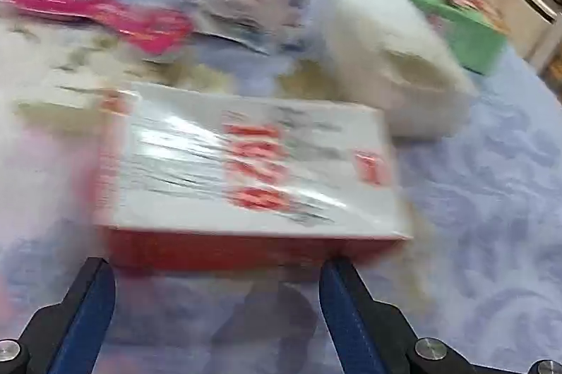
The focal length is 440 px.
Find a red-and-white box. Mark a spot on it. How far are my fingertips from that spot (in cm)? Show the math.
Where the fingertips would meet: pixel (215, 272), depth: about 13.1 cm
Red-and-white box: pixel (208, 182), depth: about 11.5 cm
Forward = object depth - fingertip depth = 11.5 - 13.1 = -1.6 cm
Right of the fingertips: about -0.2 cm
Down from the fingertips: about -2.8 cm
Total distance = sqrt(forward^2 + right^2 + down^2) = sqrt((-1.6)^2 + (-0.2)^2 + (-2.8)^2) = 3.2 cm
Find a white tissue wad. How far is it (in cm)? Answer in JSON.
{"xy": [373, 32], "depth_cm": 17.8}
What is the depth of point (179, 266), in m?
0.129
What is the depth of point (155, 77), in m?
0.179
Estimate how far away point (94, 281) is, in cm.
10.1
